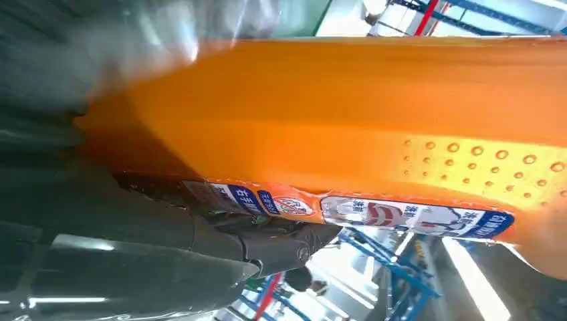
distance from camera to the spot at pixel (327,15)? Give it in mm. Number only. 734
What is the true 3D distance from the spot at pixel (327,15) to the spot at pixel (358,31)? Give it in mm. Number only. 440
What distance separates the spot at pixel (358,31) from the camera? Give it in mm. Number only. 1114
